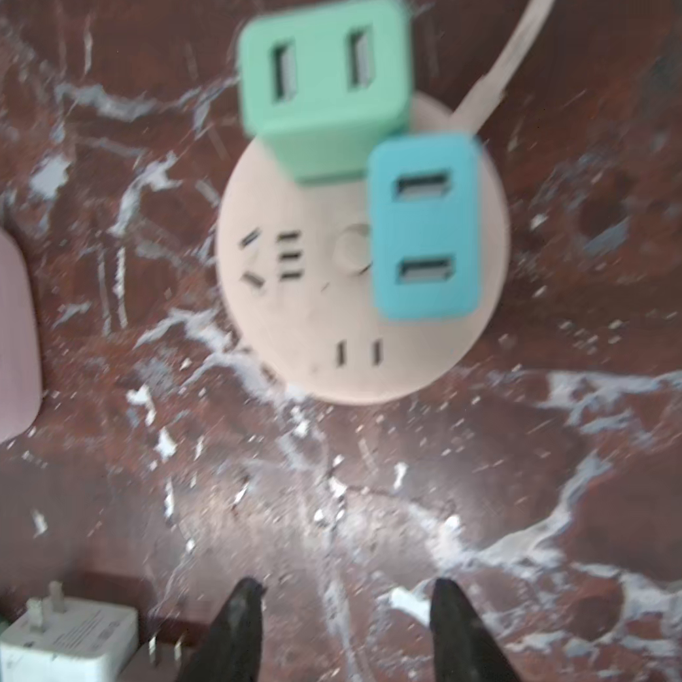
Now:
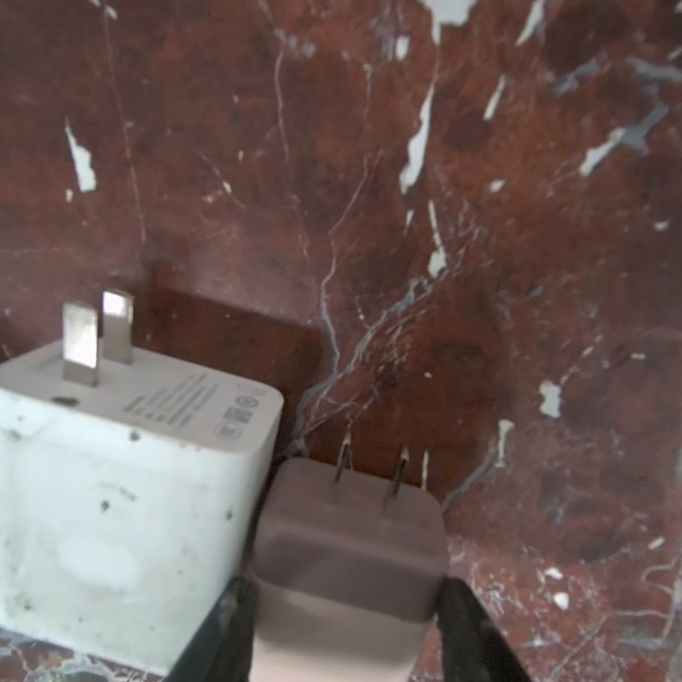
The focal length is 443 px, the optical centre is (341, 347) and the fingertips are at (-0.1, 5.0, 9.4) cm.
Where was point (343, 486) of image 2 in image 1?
[162, 661]
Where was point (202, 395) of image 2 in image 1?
[93, 625]
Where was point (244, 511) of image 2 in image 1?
out of view
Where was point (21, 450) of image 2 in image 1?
[13, 669]
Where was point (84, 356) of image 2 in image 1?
[36, 621]
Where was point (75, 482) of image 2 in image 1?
out of view
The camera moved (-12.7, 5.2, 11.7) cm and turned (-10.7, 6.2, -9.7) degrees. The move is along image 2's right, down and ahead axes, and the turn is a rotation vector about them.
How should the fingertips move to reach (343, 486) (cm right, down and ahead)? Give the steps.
Same point in image 1: (162, 661)
Lens distortion: small
With the camera's turn undone = (162, 661) rotated by (10.7, -6.2, 9.7) degrees = (83, 528)
Shift in x = 83 − 343 = -260 px
Pixels from centre = 83 − 341 = -258 px
Depth = (focal length × move right − pixels from centre × move ahead) ÷ shift = (443 × (-12.7) − (-258) × 11.7) ÷ (-260) = (-5626.1 − (-3018.6)) ÷ (-260) = -2607.5 ÷ (-260) = 10.0 cm
Right of the camera ≈ 0.1 cm
Down from the camera ≈ 2.9 cm
From the fingertips = (right, down, depth) − fingertips = (0.1, 2.9, 10.0) − (-0.1, 5.0, 9.4) = (0.2, -2.1, 0.6) cm
Would the fingertips close on that exact spot? maybe
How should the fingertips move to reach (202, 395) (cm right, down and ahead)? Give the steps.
Same point in image 1: (93, 625)
Lens distortion: small
With the camera's turn undone = (93, 625) rotated by (10.7, -6.2, 9.7) degrees = (14, 489)
Shift in x = 14 − 202 = -188 px
Pixels from centre = 14 − 341 = -327 px
Depth = (focal length × move right − pixels from centre × move ahead) ÷ shift = (443 × (-12.7) − (-327) × 11.7) ÷ (-188) = (-5626.1 − (-3825.9)) ÷ (-188) = -1800.2 ÷ (-188) = 9.6 cm
Right of the camera = (x − centre x) × depth ÷ focal length = (202 − 341) × 9.6 ÷ 443 = -3.0 cm
Down from the camera = (y − centre y) × depth ÷ focal length = (395 − 347) × 9.6 ÷ 443 = 1.0 cm
From the fingertips = (right, down, depth) − fingertips = (-3.0, 1.0, 9.6) − (-0.1, 5.0, 9.4) = (-2.9, -4.0, 0.2) cm
Would the fingertips close on that exact spot? no
